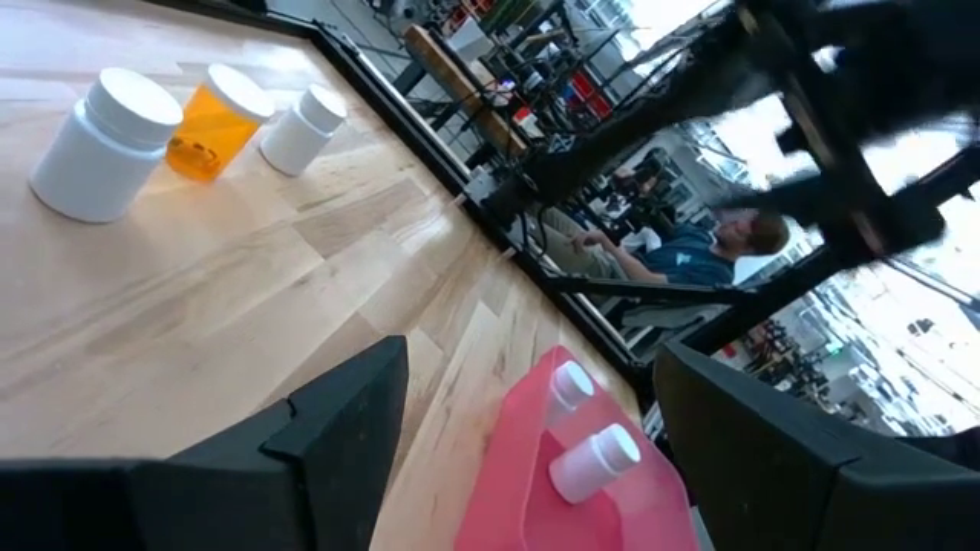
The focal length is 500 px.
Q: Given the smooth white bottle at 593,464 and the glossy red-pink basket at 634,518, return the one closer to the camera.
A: It's the smooth white bottle.
